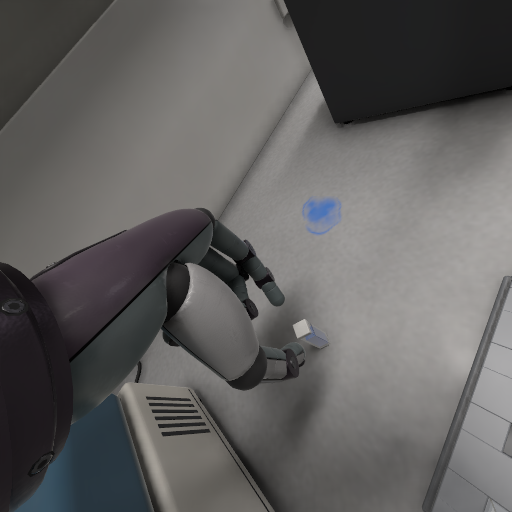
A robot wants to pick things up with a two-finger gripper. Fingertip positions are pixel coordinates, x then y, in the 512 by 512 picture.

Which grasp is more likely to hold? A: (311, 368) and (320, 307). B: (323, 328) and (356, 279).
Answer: A

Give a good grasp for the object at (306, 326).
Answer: [[299, 345], [331, 327]]

